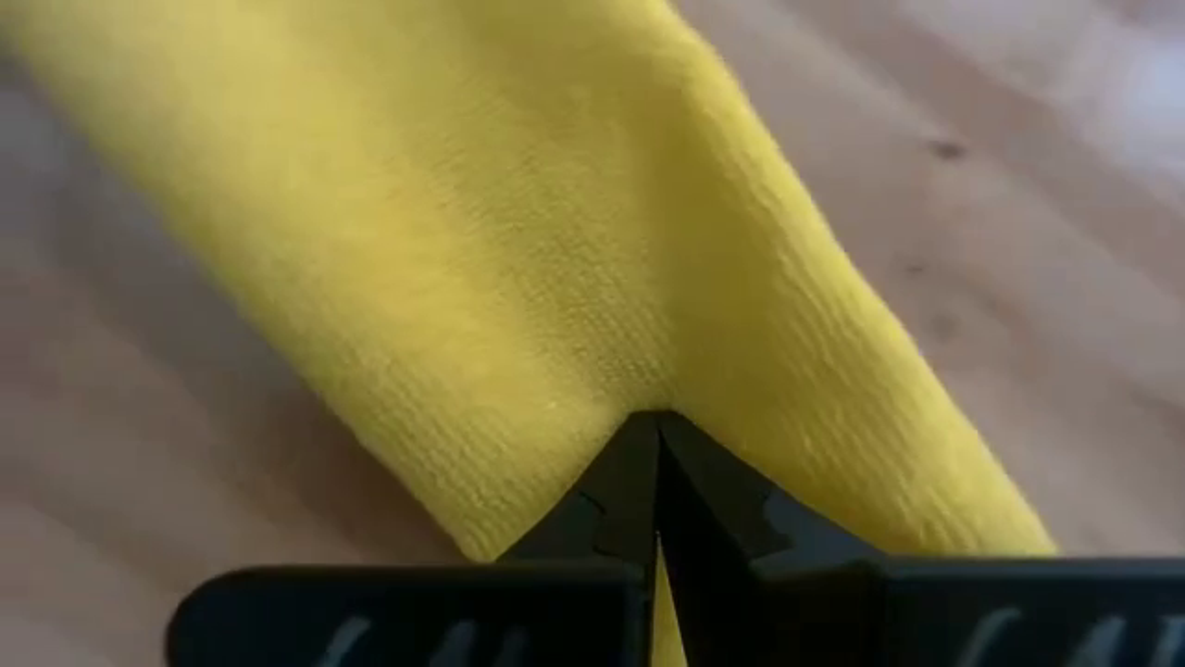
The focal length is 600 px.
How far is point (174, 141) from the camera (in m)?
0.10
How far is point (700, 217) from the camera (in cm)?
10.5
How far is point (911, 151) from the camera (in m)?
0.12
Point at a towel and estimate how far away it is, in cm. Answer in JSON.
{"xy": [474, 186], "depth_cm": 10.8}
